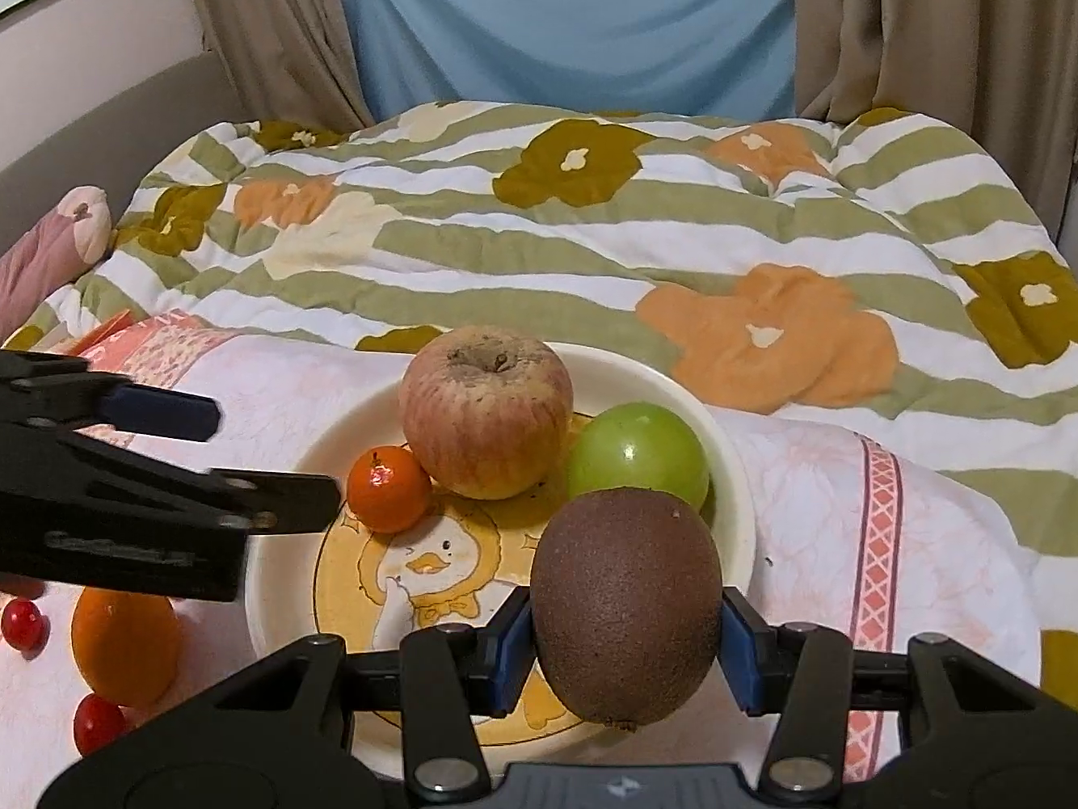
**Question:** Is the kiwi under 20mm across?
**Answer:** No.

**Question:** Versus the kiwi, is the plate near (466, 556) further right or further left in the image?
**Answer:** Left.

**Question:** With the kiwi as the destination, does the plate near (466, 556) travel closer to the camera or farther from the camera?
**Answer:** Closer.

